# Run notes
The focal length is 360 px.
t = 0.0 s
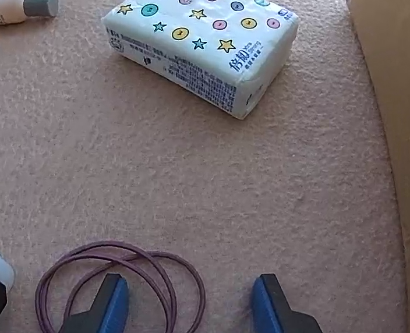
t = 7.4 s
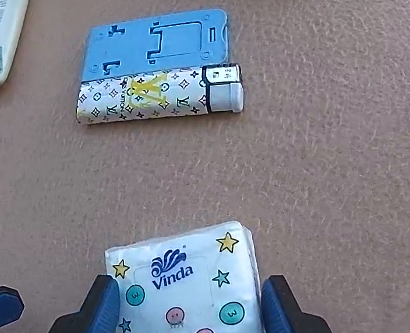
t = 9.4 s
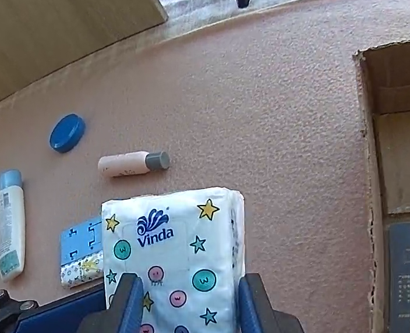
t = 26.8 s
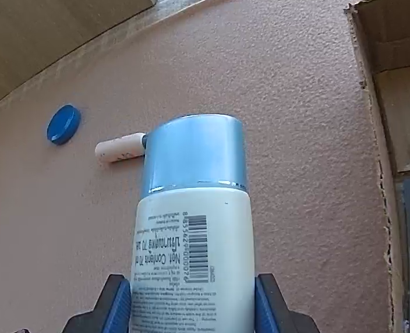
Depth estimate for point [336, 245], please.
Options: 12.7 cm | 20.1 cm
20.1 cm
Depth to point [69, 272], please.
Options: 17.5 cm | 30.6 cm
30.6 cm
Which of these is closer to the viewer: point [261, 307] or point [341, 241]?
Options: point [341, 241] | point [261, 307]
point [261, 307]
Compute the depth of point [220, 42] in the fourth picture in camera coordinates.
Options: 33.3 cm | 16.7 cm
33.3 cm
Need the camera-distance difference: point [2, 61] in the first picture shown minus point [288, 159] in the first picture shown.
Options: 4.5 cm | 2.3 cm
2.3 cm
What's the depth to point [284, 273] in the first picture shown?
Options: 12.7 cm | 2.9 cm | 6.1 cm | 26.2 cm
12.7 cm
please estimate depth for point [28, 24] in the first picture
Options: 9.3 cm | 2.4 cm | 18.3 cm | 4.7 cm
18.3 cm
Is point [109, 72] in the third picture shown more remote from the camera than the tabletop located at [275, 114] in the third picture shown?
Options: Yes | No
Yes
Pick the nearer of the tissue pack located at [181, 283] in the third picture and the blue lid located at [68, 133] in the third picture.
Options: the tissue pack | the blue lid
the tissue pack
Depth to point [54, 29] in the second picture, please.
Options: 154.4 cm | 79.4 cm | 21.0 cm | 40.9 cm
21.0 cm
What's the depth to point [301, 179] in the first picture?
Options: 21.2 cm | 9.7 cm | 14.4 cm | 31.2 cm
14.4 cm
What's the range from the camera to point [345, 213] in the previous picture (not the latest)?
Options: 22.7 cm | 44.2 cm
22.7 cm
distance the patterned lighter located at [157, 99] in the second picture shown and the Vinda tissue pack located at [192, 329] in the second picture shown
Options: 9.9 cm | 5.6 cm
9.9 cm
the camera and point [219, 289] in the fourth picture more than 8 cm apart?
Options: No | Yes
Yes
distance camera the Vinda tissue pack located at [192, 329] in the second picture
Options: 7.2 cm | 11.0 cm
11.0 cm
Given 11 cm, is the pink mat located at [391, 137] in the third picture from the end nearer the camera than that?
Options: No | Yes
No
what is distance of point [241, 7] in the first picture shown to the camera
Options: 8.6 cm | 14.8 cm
14.8 cm
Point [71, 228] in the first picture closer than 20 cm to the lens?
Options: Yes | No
Yes
